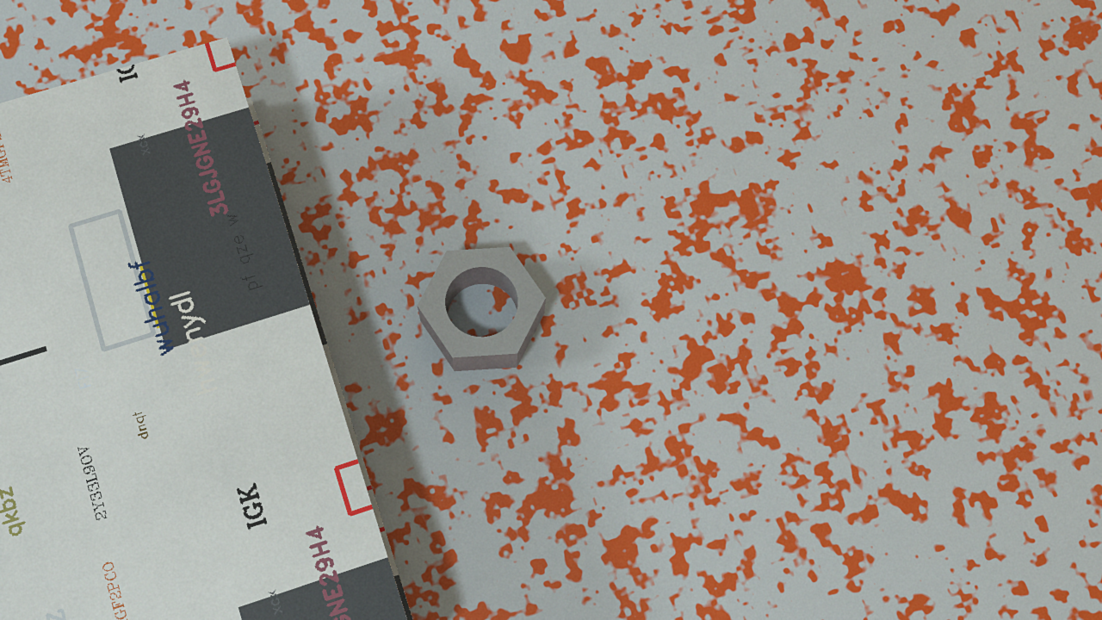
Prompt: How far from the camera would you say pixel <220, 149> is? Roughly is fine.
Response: About 34 centimetres

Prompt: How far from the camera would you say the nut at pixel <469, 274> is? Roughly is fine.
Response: About 36 centimetres

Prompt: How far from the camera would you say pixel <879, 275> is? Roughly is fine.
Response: About 37 centimetres

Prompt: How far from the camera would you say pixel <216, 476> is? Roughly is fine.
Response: About 32 centimetres

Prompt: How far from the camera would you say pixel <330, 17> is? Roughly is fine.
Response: About 39 centimetres

